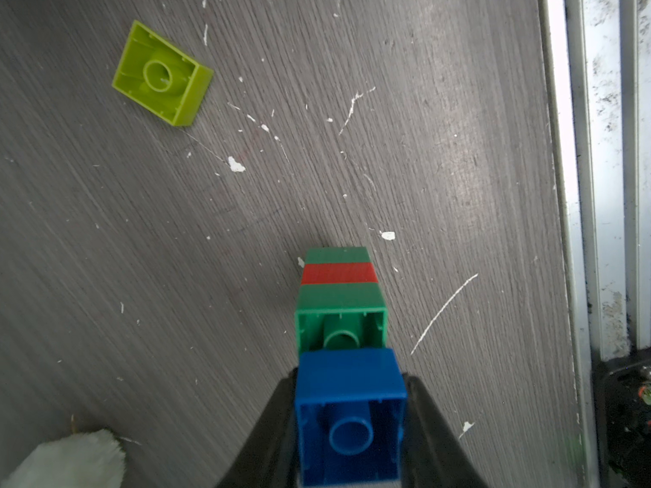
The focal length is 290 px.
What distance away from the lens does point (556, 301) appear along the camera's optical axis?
208 mm

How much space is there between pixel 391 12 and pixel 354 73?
0.034m

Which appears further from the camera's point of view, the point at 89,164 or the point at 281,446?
the point at 89,164

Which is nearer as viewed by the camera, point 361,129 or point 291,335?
point 361,129

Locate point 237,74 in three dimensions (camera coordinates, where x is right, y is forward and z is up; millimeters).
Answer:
(-48, 160, 88)

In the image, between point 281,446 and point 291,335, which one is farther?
point 291,335

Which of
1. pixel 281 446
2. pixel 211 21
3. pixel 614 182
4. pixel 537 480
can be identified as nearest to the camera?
pixel 281 446

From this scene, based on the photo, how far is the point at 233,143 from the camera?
6.80 inches

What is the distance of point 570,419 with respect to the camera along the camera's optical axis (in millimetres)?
250

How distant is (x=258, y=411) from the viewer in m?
0.244

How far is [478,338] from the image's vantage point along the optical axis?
21.9 cm

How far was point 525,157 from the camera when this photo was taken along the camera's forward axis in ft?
0.567

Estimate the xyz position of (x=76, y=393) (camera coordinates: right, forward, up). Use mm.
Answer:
(-191, 238, -108)

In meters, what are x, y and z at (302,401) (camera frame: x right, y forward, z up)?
(-0.006, 0.078, -0.039)

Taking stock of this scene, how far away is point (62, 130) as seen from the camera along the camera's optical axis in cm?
17.3

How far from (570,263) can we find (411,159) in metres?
0.141

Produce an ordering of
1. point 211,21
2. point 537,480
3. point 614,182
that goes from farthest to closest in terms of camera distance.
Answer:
point 537,480 → point 614,182 → point 211,21

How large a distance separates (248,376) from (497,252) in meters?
0.206

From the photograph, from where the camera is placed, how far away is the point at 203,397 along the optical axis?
9.40 inches

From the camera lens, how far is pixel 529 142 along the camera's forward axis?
170mm

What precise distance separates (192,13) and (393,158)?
13.0 cm

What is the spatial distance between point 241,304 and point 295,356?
57 millimetres

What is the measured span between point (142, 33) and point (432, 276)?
0.209 meters
